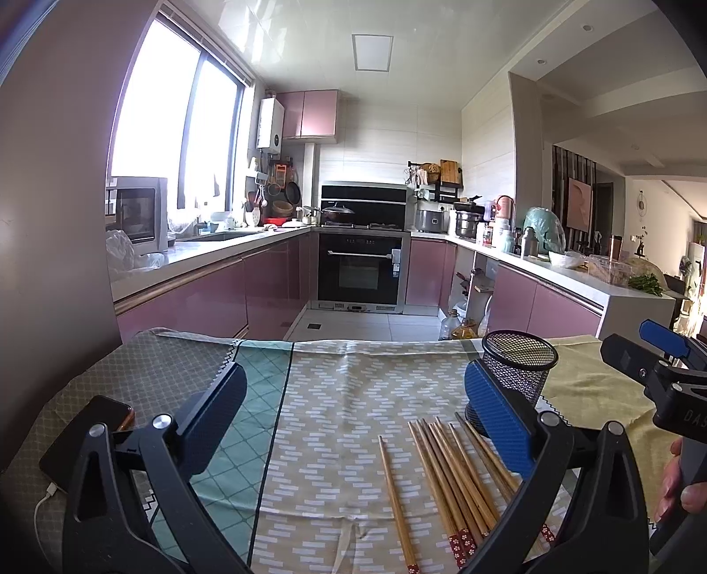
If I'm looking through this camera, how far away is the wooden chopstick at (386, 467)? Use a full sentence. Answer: The camera depth at the wooden chopstick at (386, 467) is 205 millimeters.
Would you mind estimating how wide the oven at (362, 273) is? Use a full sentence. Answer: Measured across, the oven at (362, 273) comes to 810 millimeters.
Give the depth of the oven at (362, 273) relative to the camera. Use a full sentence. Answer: The oven at (362, 273) has a depth from the camera of 2491 millimeters.
